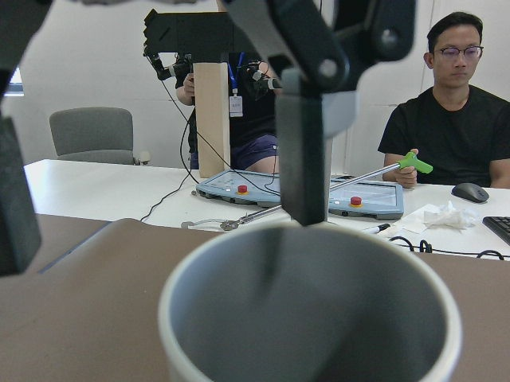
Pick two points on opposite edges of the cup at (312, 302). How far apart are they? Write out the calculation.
Real size ~ 8.7 cm
Endpoints: (159, 302), (454, 302)
Size in the image = 454 - 159 = 295 px
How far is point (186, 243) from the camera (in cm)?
65.2
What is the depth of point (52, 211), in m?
1.045
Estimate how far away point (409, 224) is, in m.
0.957
